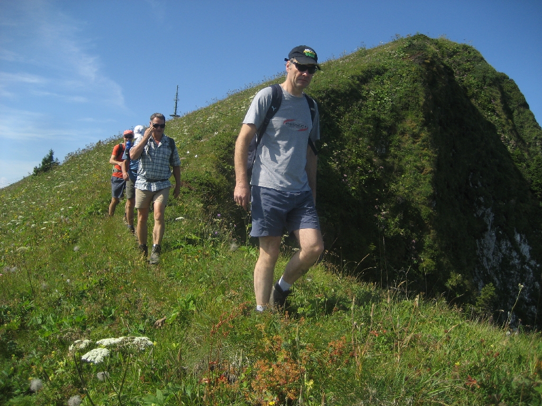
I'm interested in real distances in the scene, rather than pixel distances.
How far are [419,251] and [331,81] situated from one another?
8.83 metres

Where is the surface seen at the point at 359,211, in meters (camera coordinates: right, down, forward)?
(3.43, 0.34, 14.93)

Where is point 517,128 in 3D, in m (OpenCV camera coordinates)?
(19.72, -6.00, 30.88)

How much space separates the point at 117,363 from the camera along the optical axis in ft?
10.6

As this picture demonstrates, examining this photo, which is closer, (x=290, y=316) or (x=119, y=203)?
(x=290, y=316)

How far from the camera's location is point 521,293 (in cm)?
1875

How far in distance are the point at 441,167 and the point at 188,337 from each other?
1726 centimetres

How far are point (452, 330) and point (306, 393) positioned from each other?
79.7 inches

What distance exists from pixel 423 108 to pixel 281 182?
58.6 ft

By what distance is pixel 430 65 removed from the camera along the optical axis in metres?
22.8

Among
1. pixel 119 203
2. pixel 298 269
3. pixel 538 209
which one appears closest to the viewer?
pixel 298 269

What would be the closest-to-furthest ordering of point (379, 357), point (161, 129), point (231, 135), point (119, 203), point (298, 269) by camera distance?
point (379, 357) < point (298, 269) < point (161, 129) < point (119, 203) < point (231, 135)

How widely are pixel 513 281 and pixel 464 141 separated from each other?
8.17 m

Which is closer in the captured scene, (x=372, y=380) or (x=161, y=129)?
(x=372, y=380)

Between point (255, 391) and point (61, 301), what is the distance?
3259 mm

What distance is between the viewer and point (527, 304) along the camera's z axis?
19.3m

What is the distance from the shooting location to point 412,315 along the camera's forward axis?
379cm

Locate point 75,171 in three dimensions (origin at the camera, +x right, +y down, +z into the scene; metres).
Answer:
(-7.93, -1.30, 15.64)

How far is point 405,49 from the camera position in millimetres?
23984

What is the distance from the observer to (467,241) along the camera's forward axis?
17719 mm

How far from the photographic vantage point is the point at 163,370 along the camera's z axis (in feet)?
10.0

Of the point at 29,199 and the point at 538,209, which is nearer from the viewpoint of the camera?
the point at 29,199

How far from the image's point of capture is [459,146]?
2153 centimetres
